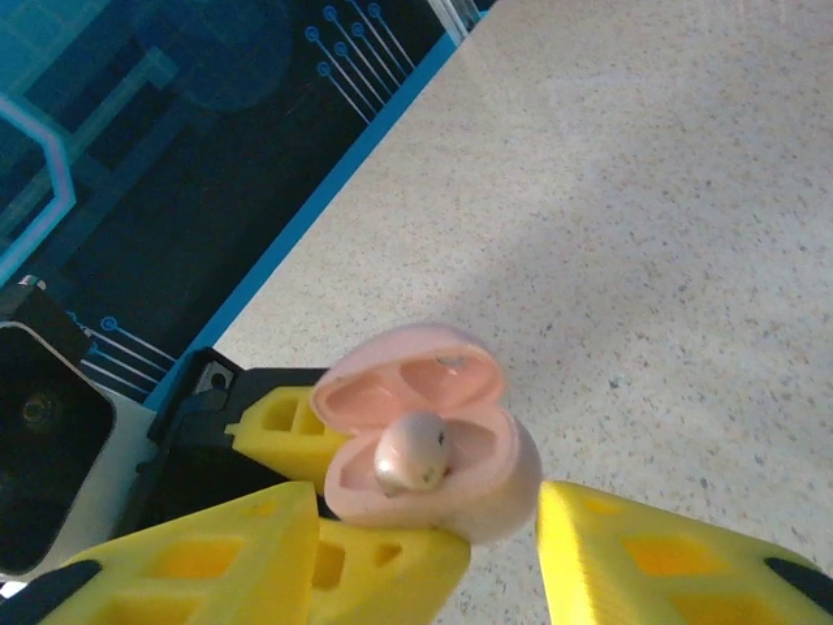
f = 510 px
### Determine the physical width of the pale earbud.
About 1.5 cm

